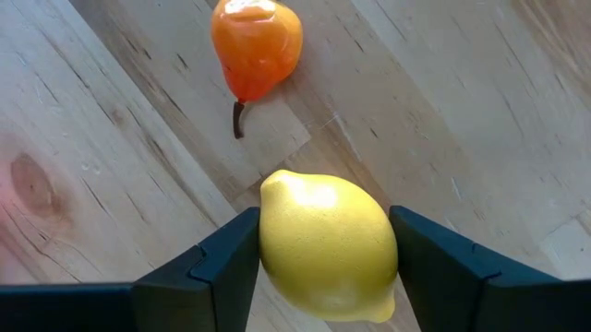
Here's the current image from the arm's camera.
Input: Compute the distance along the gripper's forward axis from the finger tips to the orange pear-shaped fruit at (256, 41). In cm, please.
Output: 0.7 centimeters
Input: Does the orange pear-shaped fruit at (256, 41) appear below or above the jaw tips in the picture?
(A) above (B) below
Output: A
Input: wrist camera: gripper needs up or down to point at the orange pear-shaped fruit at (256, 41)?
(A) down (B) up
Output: B
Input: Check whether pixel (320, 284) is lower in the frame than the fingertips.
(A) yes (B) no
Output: A
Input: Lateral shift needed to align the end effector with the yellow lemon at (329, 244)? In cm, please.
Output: 0.3 centimeters left
